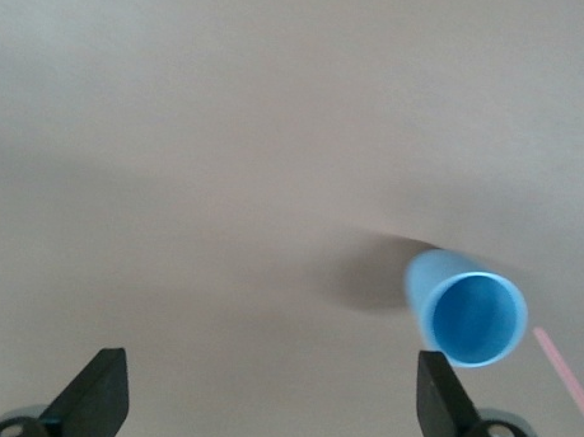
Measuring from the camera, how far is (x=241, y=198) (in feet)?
1.47

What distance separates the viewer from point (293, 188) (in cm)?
44.5

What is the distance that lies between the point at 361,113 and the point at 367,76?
1.26 inches

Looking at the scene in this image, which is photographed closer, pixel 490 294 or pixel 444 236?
pixel 490 294

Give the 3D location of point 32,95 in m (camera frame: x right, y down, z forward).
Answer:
(-0.226, -0.107, 0.426)

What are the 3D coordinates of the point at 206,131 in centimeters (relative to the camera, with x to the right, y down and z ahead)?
(-7.5, -7.7, 43.4)

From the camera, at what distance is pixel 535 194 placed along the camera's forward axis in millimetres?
446

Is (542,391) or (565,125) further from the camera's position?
(542,391)

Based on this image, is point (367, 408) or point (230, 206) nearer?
point (230, 206)

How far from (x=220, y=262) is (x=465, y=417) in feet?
1.18

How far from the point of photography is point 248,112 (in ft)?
1.41

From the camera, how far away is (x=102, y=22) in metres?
0.41

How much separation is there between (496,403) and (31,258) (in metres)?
0.47

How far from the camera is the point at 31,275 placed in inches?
18.19

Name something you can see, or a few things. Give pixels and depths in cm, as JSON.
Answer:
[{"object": "chopstick", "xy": [573, 383], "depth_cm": 48.6}, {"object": "cup", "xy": [471, 309], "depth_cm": 42.5}]

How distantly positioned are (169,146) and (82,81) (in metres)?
0.09

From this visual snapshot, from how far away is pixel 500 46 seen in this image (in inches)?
16.41

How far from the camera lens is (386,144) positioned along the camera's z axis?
0.44m
